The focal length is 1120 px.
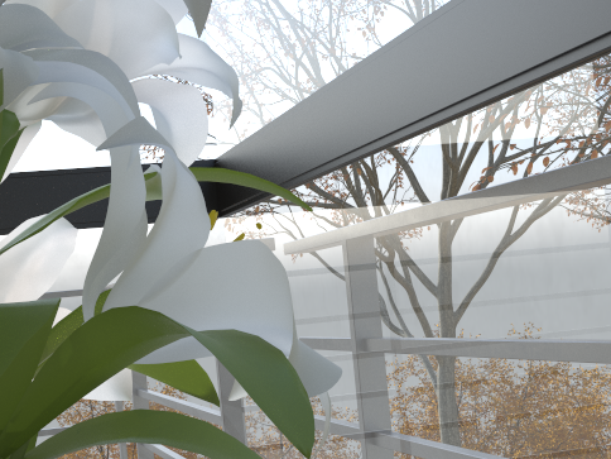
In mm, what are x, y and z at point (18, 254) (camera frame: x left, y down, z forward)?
(188, 16, 723)

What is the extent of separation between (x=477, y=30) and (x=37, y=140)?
3545 mm

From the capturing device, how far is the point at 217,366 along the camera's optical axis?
6.69m

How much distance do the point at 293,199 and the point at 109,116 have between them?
154mm

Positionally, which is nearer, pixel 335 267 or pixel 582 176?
pixel 335 267

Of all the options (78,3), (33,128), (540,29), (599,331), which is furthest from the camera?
(599,331)

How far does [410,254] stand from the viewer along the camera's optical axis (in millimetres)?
3025

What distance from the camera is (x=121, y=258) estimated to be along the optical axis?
0.57 m

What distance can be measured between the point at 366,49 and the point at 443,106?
88.1 inches

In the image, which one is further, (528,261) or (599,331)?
(528,261)

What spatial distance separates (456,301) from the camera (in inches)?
113

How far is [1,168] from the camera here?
635mm

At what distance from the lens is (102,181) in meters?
1.73

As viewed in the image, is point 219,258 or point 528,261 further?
point 528,261

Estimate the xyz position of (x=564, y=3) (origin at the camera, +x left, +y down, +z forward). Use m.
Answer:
(-0.17, -0.15, 0.79)

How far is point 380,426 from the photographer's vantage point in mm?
5228

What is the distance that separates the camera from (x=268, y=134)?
58.4 inches

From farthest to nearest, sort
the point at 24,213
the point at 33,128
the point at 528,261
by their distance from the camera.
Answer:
the point at 528,261
the point at 24,213
the point at 33,128

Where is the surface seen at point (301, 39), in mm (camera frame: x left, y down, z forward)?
(96, -3256, 19685)

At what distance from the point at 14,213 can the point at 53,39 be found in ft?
3.94

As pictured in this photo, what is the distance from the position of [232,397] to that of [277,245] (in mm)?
2933

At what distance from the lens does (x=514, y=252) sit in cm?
290

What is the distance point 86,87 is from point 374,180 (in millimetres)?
16944
